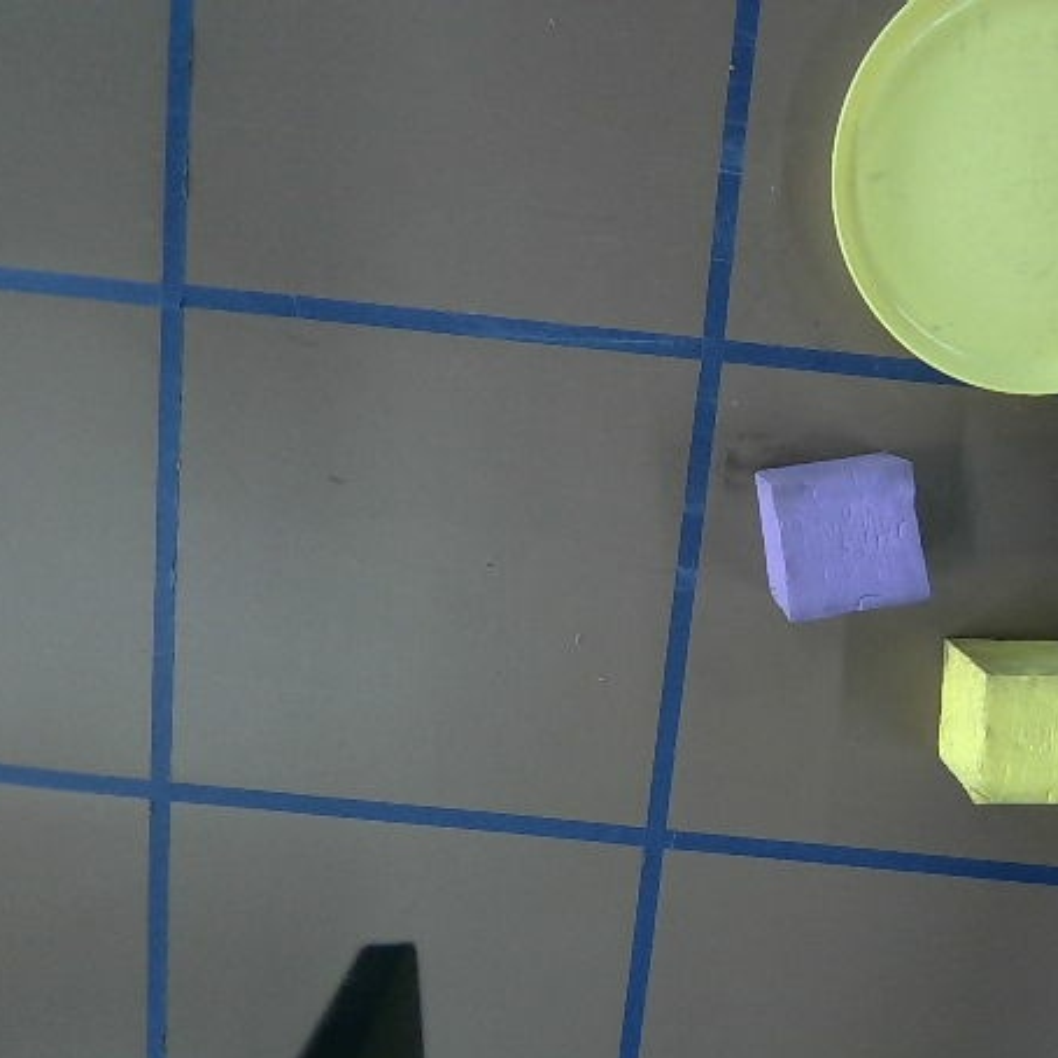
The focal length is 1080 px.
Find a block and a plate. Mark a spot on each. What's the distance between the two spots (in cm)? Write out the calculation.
Block: at (1031, 709), depth ≈ 46.4 cm
Plate: at (1052, 161), depth ≈ 47.4 cm
Offset across the image ≈ 24.0 cm
Depth offset = 47.4 - 46.4 = 1.0 cm
Total distance = sqrt(offset across the image^2 + depth offset^2) = sqrt(24.0^2 + 1.0^2) = 24.0 cm
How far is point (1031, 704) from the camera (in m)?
0.464
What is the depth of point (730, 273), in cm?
48.5
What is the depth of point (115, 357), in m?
0.492
